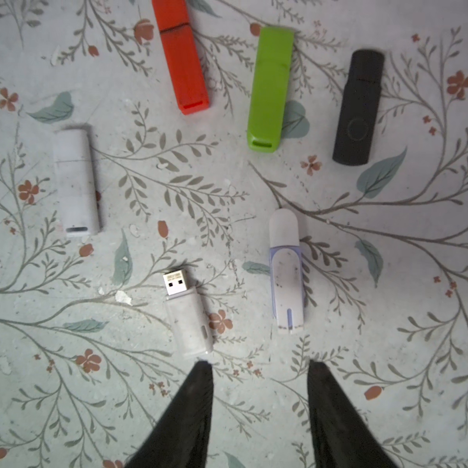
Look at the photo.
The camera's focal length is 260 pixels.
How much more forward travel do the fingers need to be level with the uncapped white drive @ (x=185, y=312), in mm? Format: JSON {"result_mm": 54}
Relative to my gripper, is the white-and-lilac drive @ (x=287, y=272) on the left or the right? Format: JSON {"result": "right"}
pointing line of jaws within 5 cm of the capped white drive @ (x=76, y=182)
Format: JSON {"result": false}
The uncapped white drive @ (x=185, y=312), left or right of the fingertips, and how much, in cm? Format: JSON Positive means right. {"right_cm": -4.4}
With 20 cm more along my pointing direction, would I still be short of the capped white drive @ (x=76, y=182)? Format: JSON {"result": false}
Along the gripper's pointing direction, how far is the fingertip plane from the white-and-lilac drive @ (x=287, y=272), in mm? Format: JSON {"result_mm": 59}
